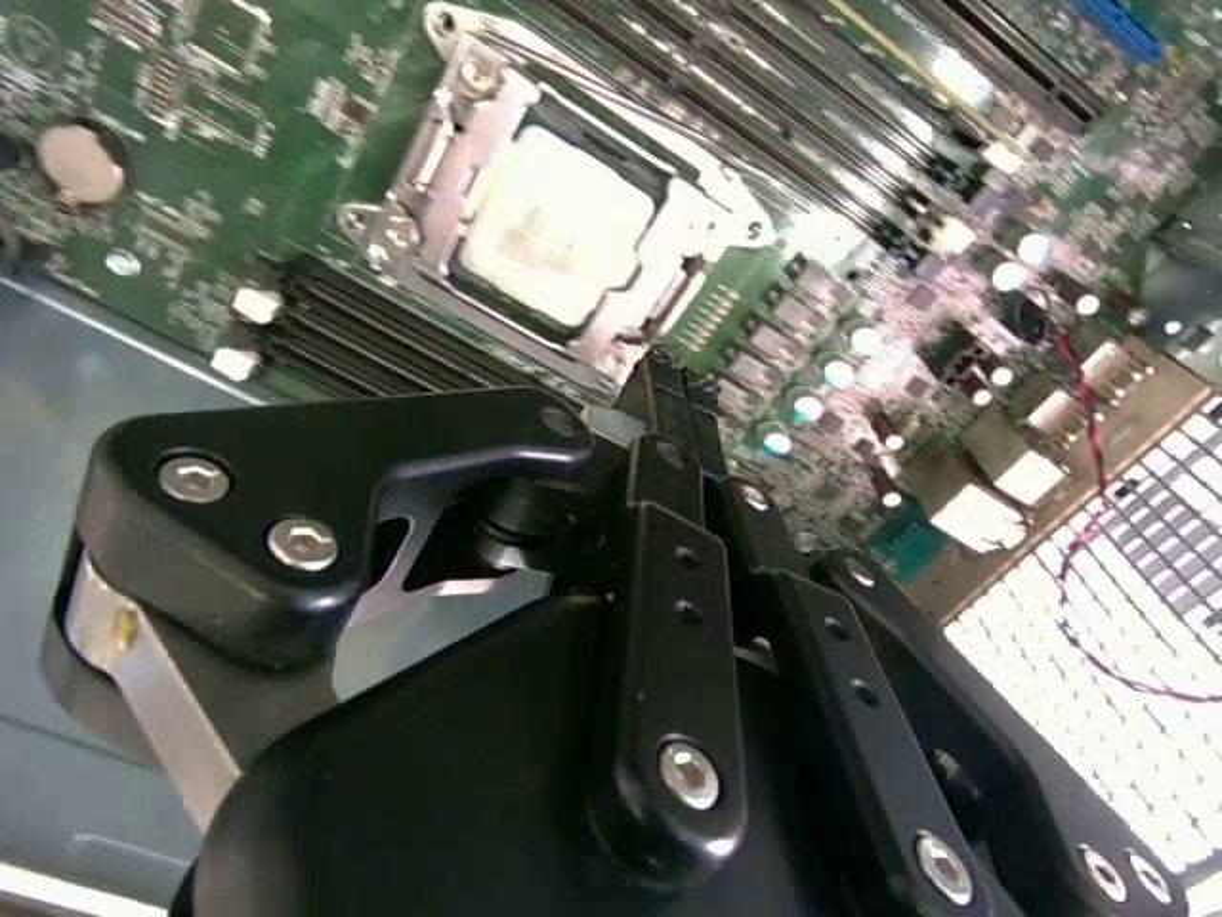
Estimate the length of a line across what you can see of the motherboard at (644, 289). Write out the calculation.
True size ≈ 30.8 cm
Endpoints: (75, 289), (1140, 289)
Size in pixels = 1140 − 75 = 1065 px
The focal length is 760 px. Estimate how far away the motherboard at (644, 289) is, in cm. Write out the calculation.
Distance = focal length × true size ÷ size in pixels = 760 × 30.8 ÷ 1065 = 22.0 cm
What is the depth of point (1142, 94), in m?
0.189
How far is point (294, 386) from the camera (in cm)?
23.2
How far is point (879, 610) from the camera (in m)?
0.108
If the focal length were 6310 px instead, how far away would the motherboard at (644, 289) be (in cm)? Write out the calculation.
Distance = focal length × true size ÷ size in pixels = 6310 × 30.8 ÷ 1065 = 182.5 cm
